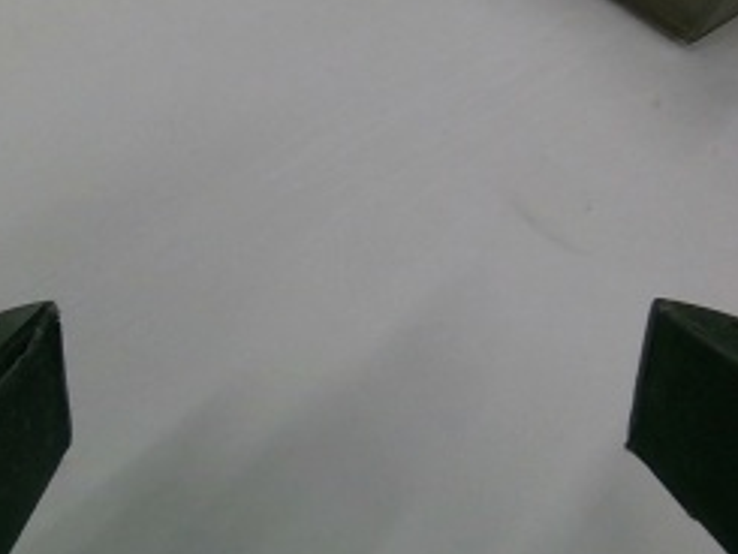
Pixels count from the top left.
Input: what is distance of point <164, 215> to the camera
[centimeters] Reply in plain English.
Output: In camera coordinates, point <164, 215> has a depth of 15.6 centimeters.
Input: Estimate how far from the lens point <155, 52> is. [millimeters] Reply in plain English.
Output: Point <155, 52> lies at roughly 185 millimeters from the camera.
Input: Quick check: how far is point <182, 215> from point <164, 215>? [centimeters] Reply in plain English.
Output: Point <182, 215> and point <164, 215> are 0.4 centimeters apart.
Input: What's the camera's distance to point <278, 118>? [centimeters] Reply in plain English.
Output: From the lens, point <278, 118> is about 18.0 centimeters away.
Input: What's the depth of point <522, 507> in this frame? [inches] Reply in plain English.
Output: Point <522, 507> sits 5.3 inches from the camera.
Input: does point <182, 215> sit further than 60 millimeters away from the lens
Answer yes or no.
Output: Yes.
